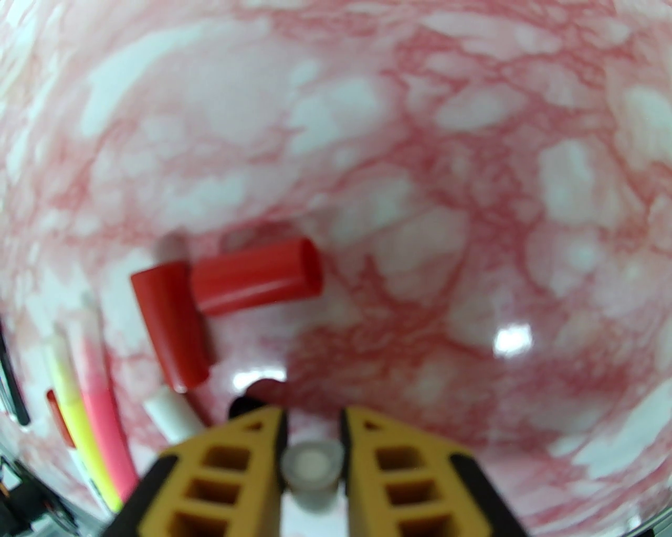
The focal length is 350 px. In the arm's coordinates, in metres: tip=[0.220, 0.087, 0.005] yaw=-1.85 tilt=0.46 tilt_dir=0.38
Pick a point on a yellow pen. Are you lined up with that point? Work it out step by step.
Yellow pen: pixel (56, 355)
Going straight down, the gripper lands at: (323, 426)
Error right in the image ≈ -0.137 m
Error up in the image ≈ -0.006 m (measured parallel to the ground, though from here the point appears above the landing spot)
Image right, in the arm's axes = (cos(yaw), sin(yaw)) = (cos(-1.85), sin(-1.85)) = (-0.276, -0.961)
Image up, in the arm's axes = (-sin(yaw), cos(yaw)) = (0.961, -0.276)
Move = error right × image right + error up × image up = -0.137 × (-0.276, -0.961) + (-0.006) × (0.961, -0.276) = (0.032, 0.133) m
Goal = tip + move = (0.220, 0.087) + (0.032, 0.133) = (0.252, 0.220) m
Length of the move = √(0.032² + 0.133²) = 0.137 m
Lined up (within 0.02 m)? 0.137 ≥ 0.02, so no
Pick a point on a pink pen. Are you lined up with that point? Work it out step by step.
Pink pen: pixel (85, 332)
Going straight down, the gripper lands at: (323, 426)
Error right in the image ≈ -0.102 m
Error up in the image ≈ 0.014 m
Image right, in the arm's axes = (cos(yaw), sin(yaw)) = (cos(-1.85), sin(-1.85)) = (-0.276, -0.961)
Image up, in the arm's axes = (-sin(yaw), cos(yaw)) = (0.961, -0.276)
Move = error right × image right + error up × image up = -0.102 × (-0.276, -0.961) + 0.014 × (0.961, -0.276) = (0.042, 0.094) m
Goal = tip + move = (0.220, 0.087) + (0.042, 0.094) = (0.262, 0.181) m
Length of the move = √(0.042² + 0.094²) = 0.103 m
Lined up (within 0.02 m)? 0.103 ≥ 0.02, so no
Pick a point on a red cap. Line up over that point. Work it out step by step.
Red cap: pixel (285, 271)
Going straight down, the gripper lands at: (323, 426)
Error right in the image ≈ -0.006 m
Error up in the image ≈ 0.046 m
Image right, in the arm's axes = (cos(yaw), sin(yaw)) = (cos(-1.85), sin(-1.85)) = (-0.276, -0.961)
Image up, in the arm's axes = (-sin(yaw), cos(yaw)) = (0.961, -0.276)
Move = error right × image right + error up × image up = -0.006 × (-0.276, -0.961) + 0.046 × (0.961, -0.276) = (0.046, -0.007) m
Goal = tip + move = (0.220, 0.087) + (0.046, -0.007) = (0.266, 0.080) m
Length of the move = √(0.046² + (-0.007)²) = 0.047 m
Lined up before moving (within 0.02 m)? 0.047 ≥ 0.02, so no
